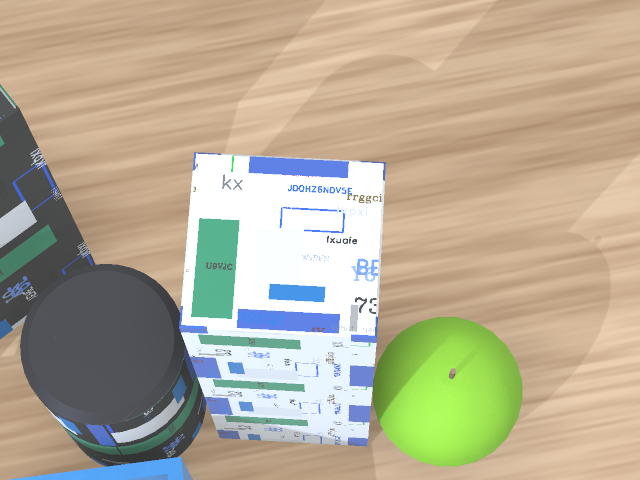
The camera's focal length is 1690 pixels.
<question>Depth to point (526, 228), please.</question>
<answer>81.0 centimetres</answer>
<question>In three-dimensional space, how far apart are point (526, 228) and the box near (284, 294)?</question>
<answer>25.2 centimetres</answer>
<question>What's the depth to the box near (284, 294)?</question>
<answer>58.5 centimetres</answer>
